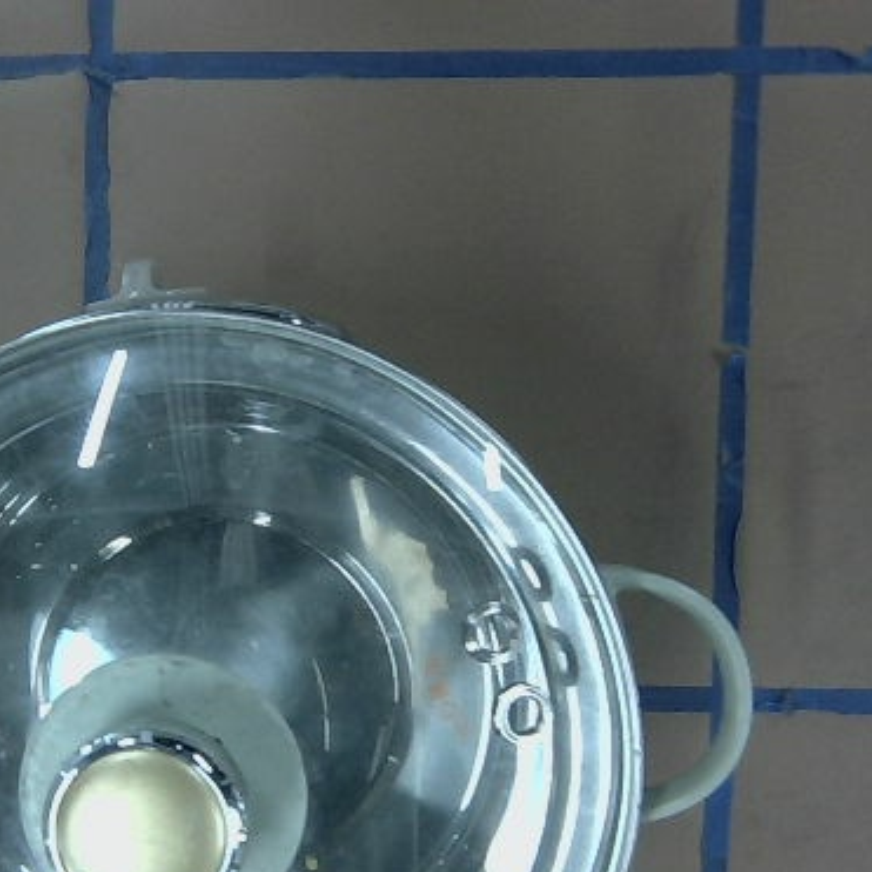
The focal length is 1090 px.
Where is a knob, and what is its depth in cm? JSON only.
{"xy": [142, 826], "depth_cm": 23.5}
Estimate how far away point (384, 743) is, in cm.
37.9
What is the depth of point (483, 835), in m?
0.35
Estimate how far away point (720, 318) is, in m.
0.41
